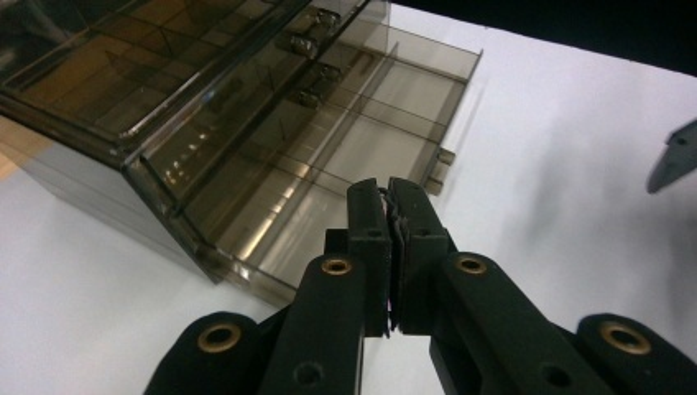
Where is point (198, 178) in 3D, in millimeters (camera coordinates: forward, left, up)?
(146, 62, 8)

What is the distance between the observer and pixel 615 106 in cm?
27.3

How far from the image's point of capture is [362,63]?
29.3 centimetres

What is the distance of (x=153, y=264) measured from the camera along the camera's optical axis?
0.665 feet

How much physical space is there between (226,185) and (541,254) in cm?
17.9

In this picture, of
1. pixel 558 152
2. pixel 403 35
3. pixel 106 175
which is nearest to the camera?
pixel 106 175

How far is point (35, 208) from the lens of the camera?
223mm

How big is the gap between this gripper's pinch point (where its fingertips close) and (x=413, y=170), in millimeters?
134

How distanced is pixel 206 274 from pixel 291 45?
12.2 cm

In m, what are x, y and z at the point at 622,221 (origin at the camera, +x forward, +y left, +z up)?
(0.219, -0.170, -0.015)

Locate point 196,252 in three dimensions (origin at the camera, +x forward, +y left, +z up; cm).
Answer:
(16.2, 7.0, -2.5)

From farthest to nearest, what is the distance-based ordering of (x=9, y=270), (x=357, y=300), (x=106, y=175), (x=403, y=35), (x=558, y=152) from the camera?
(x=403, y=35) > (x=558, y=152) > (x=9, y=270) > (x=106, y=175) > (x=357, y=300)

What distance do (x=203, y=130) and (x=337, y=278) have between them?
9.9 centimetres

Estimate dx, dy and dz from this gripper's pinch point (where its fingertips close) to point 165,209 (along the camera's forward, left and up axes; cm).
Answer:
(2.1, 7.9, 0.3)

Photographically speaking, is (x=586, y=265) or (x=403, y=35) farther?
(x=403, y=35)

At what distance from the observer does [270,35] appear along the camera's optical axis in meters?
0.156

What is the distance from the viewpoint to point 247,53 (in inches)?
5.77

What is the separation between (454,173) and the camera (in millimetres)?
239

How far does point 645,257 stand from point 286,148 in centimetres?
23.0

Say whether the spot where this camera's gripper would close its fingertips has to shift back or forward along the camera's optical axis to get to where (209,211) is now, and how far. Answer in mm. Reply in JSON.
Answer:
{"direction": "forward", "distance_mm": 47}

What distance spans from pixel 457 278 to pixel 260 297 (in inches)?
5.70

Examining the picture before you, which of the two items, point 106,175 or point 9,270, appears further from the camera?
point 9,270

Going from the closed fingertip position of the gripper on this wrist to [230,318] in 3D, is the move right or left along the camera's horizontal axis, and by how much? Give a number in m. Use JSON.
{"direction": "left", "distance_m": 0.030}

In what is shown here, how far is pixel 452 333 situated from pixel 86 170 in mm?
135

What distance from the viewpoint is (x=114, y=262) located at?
203 mm

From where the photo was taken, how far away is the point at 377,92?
0.914 feet

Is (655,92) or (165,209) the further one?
(655,92)
